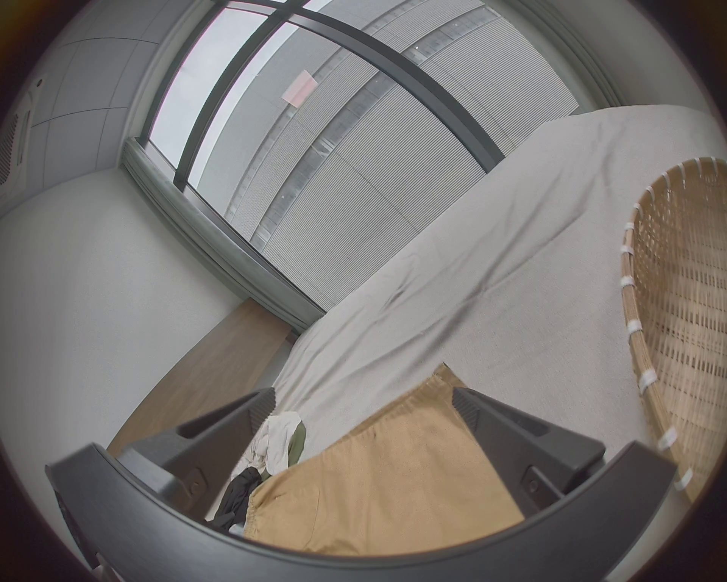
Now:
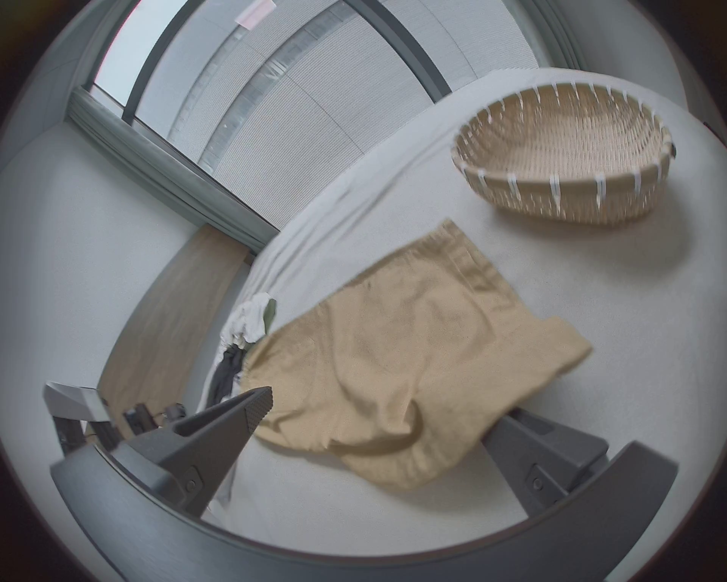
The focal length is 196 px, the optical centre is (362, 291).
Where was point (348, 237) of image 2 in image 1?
[405, 387]
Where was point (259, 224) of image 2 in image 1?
[303, 305]
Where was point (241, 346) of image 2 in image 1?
[260, 470]
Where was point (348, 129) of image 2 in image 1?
[397, 207]
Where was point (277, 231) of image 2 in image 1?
[323, 313]
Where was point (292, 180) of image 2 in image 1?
[339, 262]
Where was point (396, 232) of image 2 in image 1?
hidden
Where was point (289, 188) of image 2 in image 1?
[336, 270]
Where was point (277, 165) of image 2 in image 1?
[324, 245]
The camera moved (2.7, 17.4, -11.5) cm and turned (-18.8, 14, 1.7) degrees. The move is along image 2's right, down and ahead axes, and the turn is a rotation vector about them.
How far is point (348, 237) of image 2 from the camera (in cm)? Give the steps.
Match in image 1: (405, 387)
Lens distortion: too large to triangulate
Depth ≈ 44.2 cm
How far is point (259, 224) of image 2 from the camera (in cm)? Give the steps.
Match in image 1: (303, 305)
Lens distortion: too large to triangulate
Depth ≈ 123.1 cm
